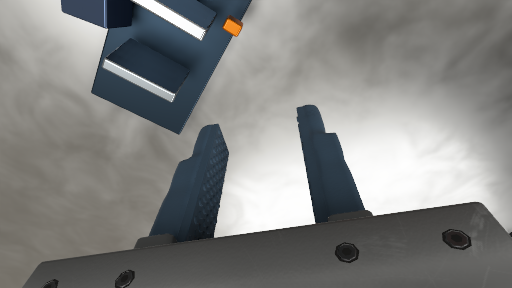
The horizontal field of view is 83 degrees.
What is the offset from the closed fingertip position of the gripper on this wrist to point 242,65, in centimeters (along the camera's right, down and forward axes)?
(-1.6, -7.1, 13.5)

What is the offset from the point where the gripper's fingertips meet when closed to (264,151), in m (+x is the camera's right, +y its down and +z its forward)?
(0.008, 0.016, 0.199)

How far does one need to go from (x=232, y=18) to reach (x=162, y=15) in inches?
2.08

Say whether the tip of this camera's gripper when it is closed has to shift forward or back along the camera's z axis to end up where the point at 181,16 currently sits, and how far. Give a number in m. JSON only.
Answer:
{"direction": "forward", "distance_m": 0.049}

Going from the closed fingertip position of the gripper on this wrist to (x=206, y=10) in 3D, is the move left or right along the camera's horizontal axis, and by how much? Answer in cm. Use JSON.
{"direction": "left", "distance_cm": 4.3}

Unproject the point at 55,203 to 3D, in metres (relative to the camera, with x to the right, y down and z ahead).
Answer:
(-0.295, 0.088, 0.429)

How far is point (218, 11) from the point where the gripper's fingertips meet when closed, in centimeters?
14.7

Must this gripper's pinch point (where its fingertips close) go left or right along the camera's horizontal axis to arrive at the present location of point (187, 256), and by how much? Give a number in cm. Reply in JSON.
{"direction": "left", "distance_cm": 1.9}

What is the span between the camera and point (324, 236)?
64 mm

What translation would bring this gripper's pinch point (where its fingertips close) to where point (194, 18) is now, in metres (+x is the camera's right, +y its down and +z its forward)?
(-0.047, -0.084, 0.057)

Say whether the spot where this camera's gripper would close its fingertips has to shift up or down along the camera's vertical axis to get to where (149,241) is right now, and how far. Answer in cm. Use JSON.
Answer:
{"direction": "down", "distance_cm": 3.6}

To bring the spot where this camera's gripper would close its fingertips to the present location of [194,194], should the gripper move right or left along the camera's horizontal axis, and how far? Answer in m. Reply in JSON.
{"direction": "left", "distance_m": 0.025}

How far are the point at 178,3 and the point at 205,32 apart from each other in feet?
0.106

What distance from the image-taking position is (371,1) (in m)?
0.250

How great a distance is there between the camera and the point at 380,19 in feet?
0.848

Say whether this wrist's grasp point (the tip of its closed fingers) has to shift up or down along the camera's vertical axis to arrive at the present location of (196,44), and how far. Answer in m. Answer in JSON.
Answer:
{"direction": "up", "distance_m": 0.084}

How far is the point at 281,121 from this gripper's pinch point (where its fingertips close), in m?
0.175

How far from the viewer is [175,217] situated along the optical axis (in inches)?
3.89

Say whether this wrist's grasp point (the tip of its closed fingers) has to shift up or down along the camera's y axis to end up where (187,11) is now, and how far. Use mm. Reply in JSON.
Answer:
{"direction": "up", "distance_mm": 90}

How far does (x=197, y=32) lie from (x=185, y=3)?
0.034 m
